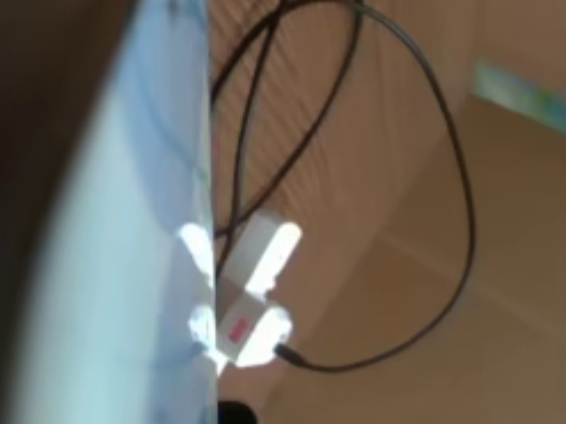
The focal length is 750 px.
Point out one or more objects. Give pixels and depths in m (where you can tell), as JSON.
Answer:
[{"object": "phone", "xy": [72, 280]}, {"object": "white socket", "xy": [244, 289], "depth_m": 0.546}]

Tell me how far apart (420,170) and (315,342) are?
0.834ft

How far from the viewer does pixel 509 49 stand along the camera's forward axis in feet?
2.96

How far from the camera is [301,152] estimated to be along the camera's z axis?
57.4 cm

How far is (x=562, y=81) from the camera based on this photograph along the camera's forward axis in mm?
910

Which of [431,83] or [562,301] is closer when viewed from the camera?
[431,83]

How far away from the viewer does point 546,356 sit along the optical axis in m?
0.91

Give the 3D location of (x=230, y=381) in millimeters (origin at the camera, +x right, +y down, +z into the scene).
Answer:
(-54, 166, 734)

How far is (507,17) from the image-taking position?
2.777 ft

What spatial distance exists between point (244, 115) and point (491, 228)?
581 millimetres

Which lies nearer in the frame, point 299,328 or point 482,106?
point 299,328

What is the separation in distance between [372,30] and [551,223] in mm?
466

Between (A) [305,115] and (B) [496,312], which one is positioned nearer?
(A) [305,115]

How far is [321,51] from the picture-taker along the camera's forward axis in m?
0.52

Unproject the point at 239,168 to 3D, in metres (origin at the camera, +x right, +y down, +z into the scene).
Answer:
(-0.030, -0.028, 0.480)

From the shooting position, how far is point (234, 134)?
0.46 m

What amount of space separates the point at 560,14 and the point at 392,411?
0.46 m

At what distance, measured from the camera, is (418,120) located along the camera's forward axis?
848 mm
